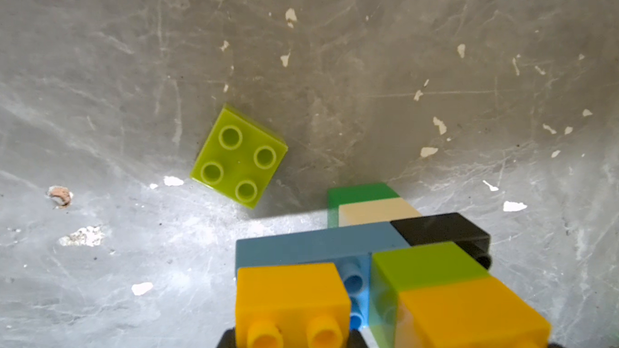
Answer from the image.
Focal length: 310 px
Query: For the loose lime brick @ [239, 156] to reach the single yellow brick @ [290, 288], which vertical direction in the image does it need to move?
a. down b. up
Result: a
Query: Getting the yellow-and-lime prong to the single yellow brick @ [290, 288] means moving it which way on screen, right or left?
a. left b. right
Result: a
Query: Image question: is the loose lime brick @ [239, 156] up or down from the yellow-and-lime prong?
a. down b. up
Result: b
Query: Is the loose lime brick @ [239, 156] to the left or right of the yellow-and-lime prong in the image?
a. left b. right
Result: a
